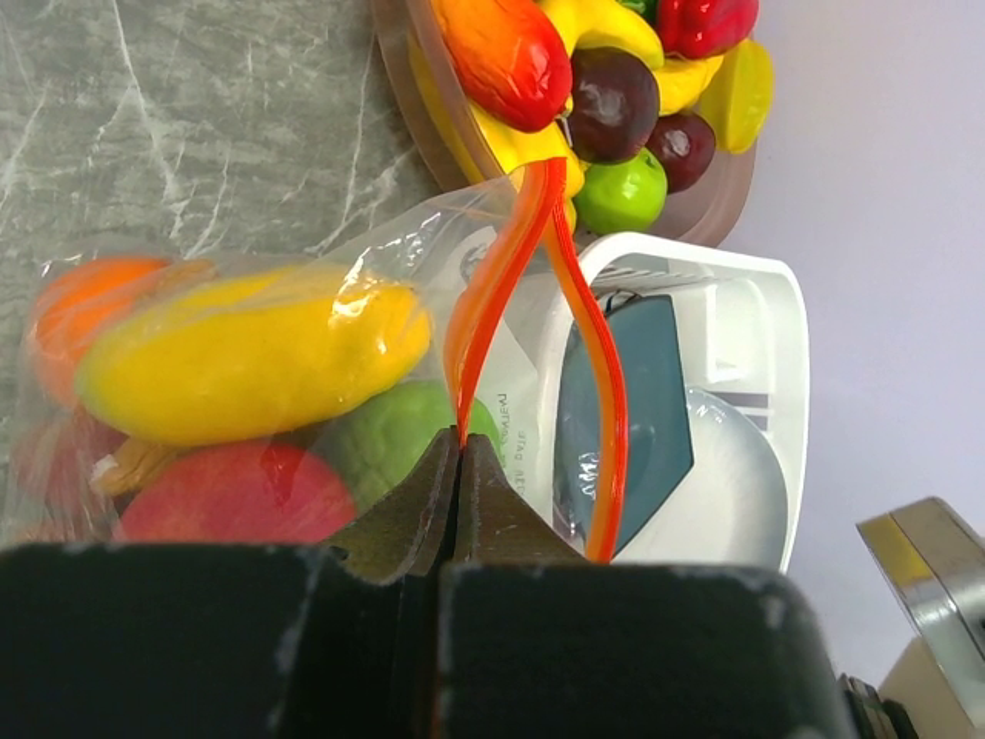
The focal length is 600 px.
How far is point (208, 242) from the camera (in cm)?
32.5
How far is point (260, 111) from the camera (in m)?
0.342
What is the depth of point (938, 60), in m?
0.519
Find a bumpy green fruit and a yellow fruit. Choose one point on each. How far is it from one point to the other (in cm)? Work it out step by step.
Bumpy green fruit: at (374, 445), depth ≈ 22.0 cm
Yellow fruit: at (279, 350), depth ≈ 20.0 cm
Offset in the image plane ≈ 4.4 cm
Depth offset = 22.0 − 20.0 = 2.0 cm
Straight-line distance = √(offset in the image plane² + depth offset²) = √(4.4² + 2.0²) = 4.8 cm
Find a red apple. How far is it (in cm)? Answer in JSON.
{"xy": [248, 491], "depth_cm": 20.5}
